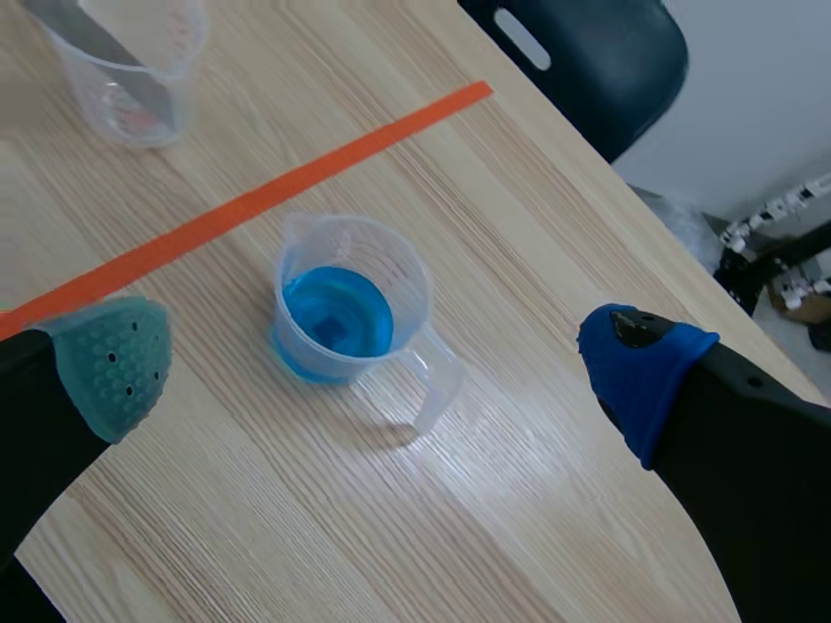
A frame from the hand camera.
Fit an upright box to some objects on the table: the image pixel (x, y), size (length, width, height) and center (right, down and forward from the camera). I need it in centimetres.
clear plastic measuring cup: [387, 284]; [18.3, 9.6, 8.5]; [-4.1, 0.3, 33.4] cm

